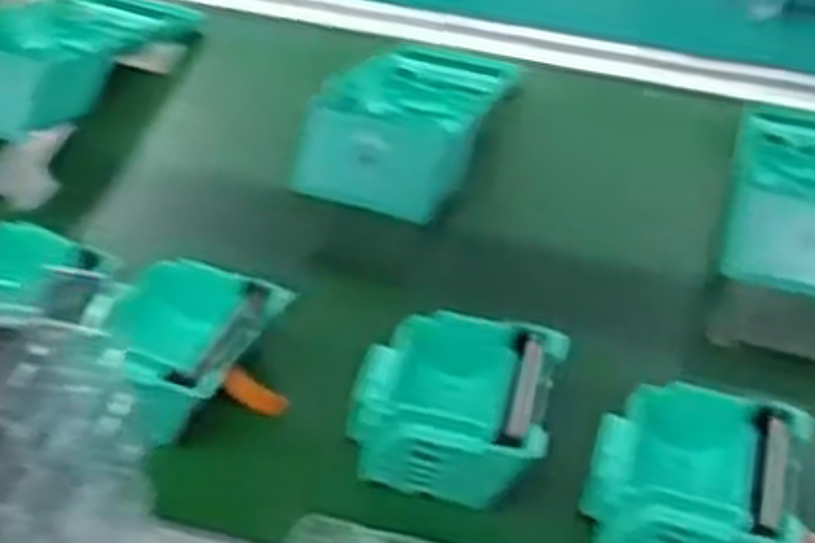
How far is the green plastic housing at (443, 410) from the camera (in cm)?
53.8
